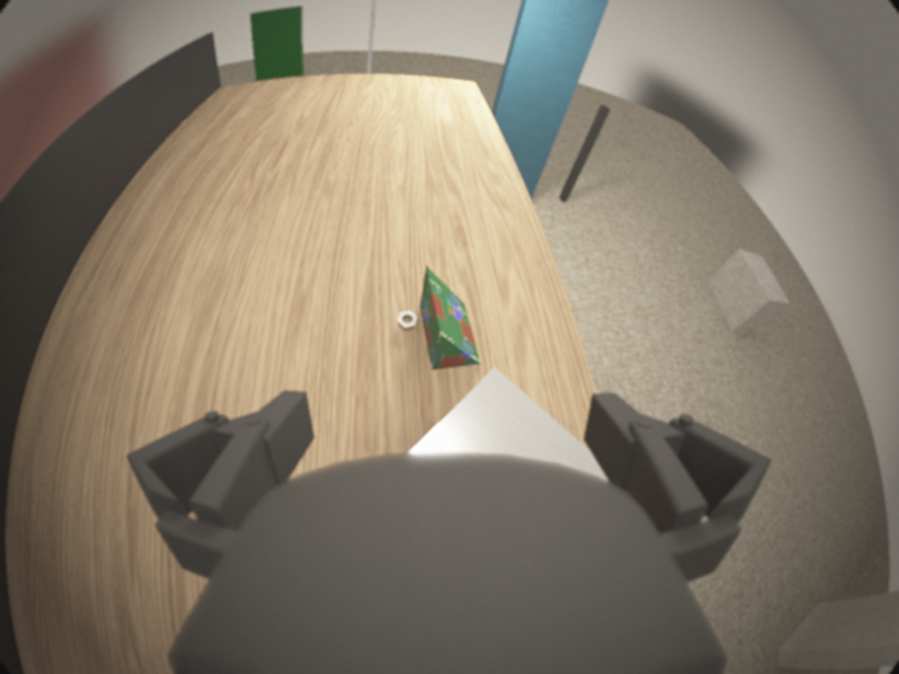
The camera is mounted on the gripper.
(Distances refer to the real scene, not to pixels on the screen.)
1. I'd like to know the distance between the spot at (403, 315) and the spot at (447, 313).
0.064 m.
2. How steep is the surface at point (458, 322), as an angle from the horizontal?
53 deg.
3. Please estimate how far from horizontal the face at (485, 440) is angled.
0 deg.
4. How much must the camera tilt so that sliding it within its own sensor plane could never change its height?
32 deg.
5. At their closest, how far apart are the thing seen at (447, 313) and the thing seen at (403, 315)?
0.007 m.
